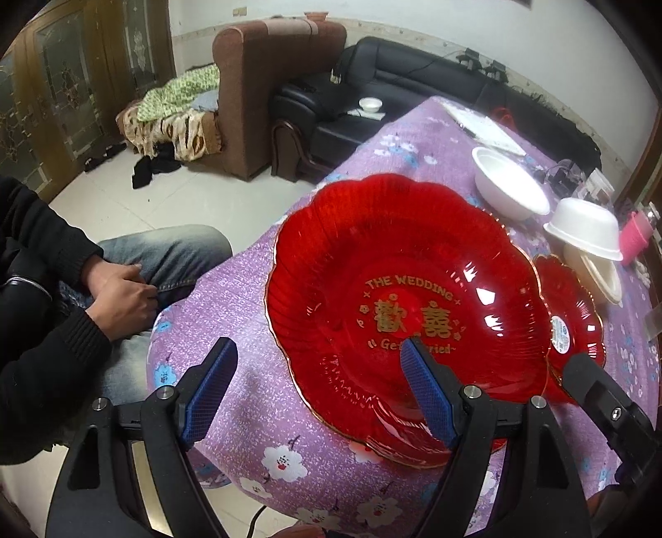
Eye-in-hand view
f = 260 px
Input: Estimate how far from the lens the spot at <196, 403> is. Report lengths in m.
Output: I'd say 0.070 m.
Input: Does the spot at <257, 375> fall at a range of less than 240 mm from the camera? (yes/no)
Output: yes
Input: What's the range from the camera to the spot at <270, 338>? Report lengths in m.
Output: That's 0.149 m.
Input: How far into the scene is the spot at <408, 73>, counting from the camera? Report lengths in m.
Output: About 1.053 m from the camera.
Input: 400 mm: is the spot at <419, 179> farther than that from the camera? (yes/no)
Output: no
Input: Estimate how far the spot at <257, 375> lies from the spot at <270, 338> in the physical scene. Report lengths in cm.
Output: Estimated: 2.5 cm.
